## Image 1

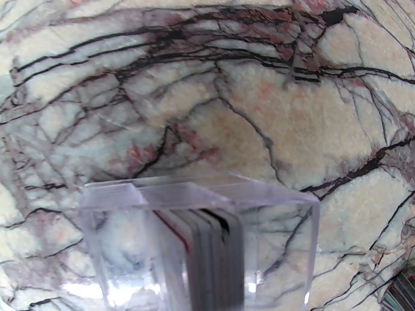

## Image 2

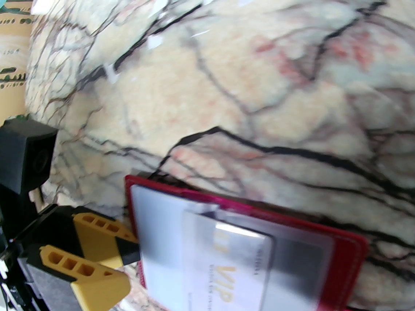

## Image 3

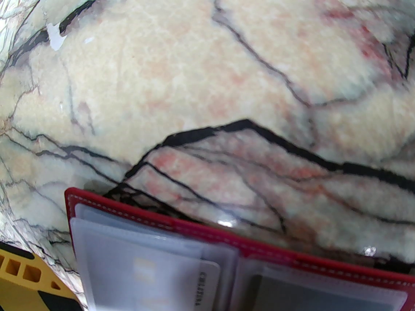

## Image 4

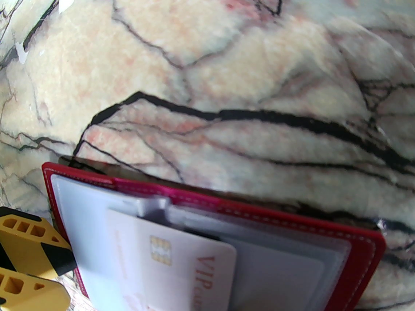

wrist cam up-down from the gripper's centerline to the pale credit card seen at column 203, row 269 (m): up by 0.02
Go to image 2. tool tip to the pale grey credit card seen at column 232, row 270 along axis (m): 0.03
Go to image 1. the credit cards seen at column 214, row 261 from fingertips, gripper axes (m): left by 0.00, up by 0.02, forward by 0.01
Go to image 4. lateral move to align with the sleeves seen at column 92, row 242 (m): left by 0.06
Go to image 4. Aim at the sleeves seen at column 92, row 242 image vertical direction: up
